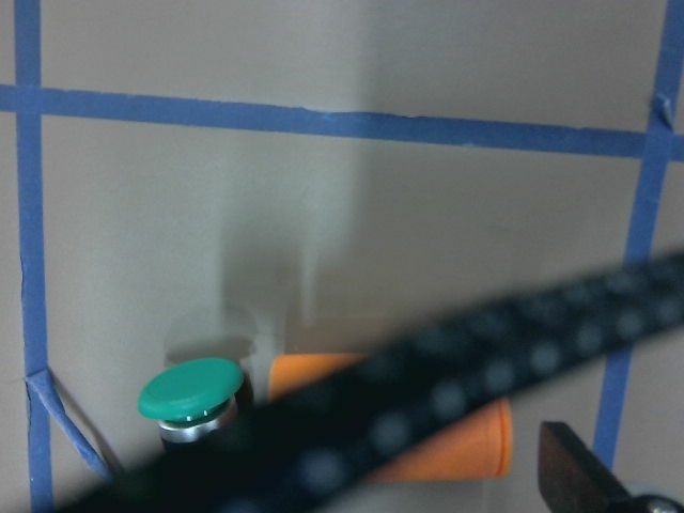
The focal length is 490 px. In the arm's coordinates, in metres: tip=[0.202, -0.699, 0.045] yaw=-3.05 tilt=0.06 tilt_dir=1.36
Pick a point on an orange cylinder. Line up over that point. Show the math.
Orange cylinder: at (473, 448)
Going straight down, the gripper lands at: (376, 379)
Offset right in the image ≈ 0.031 m
Offset up in the image ≈ -0.010 m
Image right, in the arm's axes = (cos(yaw), sin(yaw)) = (cos(-3.05), sin(-3.05)) = (-0.996, -0.091)
Image up, in the arm's axes = (-sin(yaw), cos(yaw)) = (0.091, -0.996)
Move = offset right × image right + offset up × image up = 0.031 × (-0.996, -0.091) + (-0.010) × (0.091, -0.996) = (-0.032, 0.007) m
Target = tip + move = (0.202, -0.699) + (-0.032, 0.007) = (0.170, -0.692) m
Length of the move = √((-0.032)² + 0.007²) = 0.033 m
Lined up before moving (within 0.02 m)? 0.033 ≥ 0.02, so no
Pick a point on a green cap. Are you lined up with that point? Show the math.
Green cap: at (193, 387)
Going straight down, the gripper lands at: (376, 379)
Offset right in the image ≈ -0.068 m
Offset up in the image ≈ 0.008 m
Image right, in the arm's axes = (cos(yaw), sin(yaw)) = (cos(-3.05), sin(-3.05)) = (-0.996, -0.091)
Image up, in the arm's axes = (-sin(yaw), cos(yaw)) = (0.091, -0.996)
Move = offset right × image right + offset up × image up = -0.068 × (-0.996, -0.091) + 0.008 × (0.091, -0.996) = (0.068, -0.002) m
Target = tip + move = (0.202, -0.699) + (0.068, -0.002) = (0.270, -0.701) m
Length of the move = √(0.068² + (-0.002)²) = 0.068 m
Lined up (within 0.02 m)? 0.068 ≥ 0.02, so no
